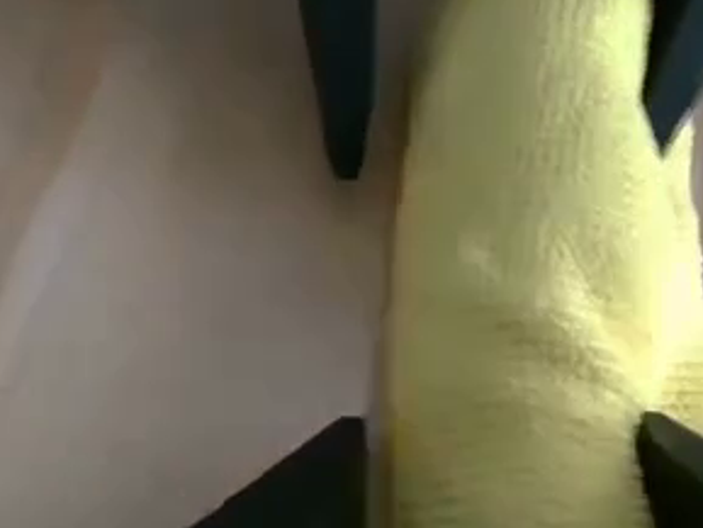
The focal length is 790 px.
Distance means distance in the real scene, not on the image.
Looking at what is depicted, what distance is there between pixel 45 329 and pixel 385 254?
0.050 meters

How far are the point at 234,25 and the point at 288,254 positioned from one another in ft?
0.135

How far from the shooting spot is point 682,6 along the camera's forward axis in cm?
10.7

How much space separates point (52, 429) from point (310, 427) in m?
0.034

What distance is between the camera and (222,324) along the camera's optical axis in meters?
0.115

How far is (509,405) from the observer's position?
9.1 cm

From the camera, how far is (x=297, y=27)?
137mm

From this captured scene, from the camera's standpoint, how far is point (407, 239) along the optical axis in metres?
0.107

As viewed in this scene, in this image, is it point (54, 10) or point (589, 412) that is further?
point (54, 10)

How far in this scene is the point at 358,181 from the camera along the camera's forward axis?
0.128 meters

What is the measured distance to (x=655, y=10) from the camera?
113 mm

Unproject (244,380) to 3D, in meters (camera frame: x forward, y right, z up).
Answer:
(0.112, -0.015, -0.017)

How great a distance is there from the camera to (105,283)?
11.4 cm

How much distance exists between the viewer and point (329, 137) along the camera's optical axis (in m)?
0.119

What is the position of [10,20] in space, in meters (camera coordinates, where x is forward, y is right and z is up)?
(0.128, -0.052, 0.037)

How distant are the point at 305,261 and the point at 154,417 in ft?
0.104

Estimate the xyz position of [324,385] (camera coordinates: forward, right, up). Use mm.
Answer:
(114, -4, -18)

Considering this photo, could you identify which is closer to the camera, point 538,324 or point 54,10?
point 538,324

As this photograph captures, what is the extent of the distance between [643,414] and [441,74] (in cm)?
5.5

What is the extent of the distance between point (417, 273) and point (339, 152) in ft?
0.086
